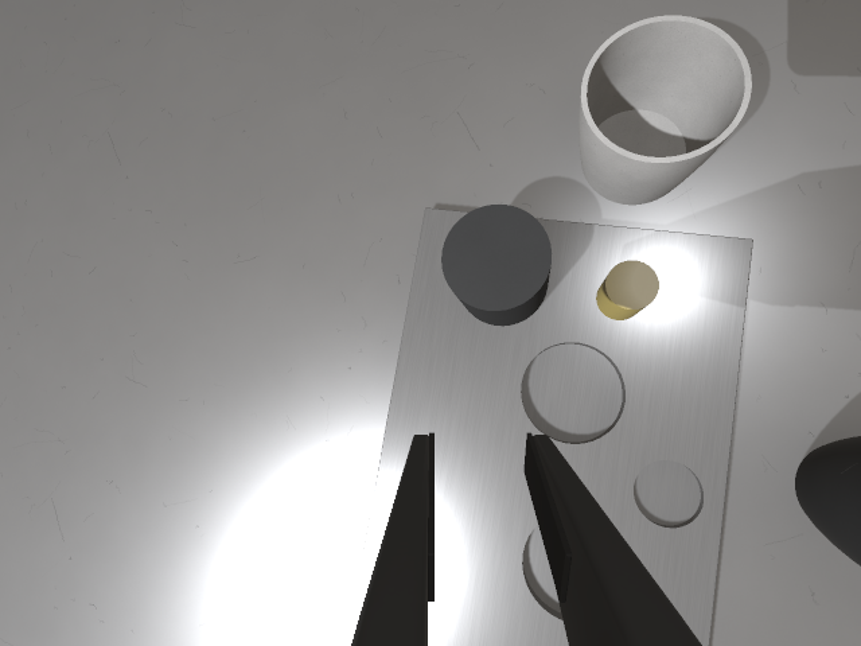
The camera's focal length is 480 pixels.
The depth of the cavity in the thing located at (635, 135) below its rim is 2 inches.
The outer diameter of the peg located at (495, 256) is 2 inches.
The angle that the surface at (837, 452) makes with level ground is 83°.
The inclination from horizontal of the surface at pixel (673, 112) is 81°.
